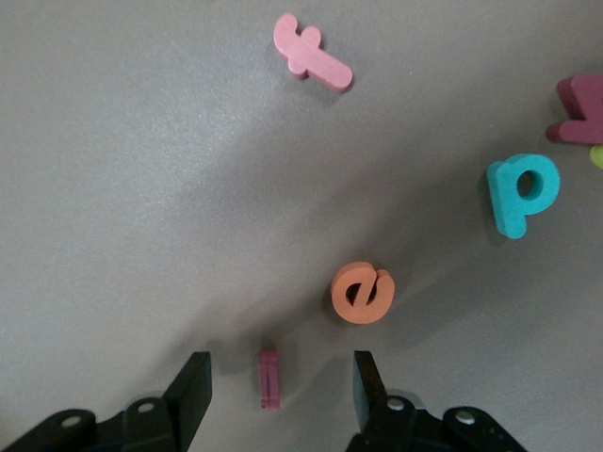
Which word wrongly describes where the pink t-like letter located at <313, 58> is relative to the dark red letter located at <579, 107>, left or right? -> right
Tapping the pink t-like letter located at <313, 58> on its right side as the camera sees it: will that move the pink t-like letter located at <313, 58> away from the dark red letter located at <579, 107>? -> yes
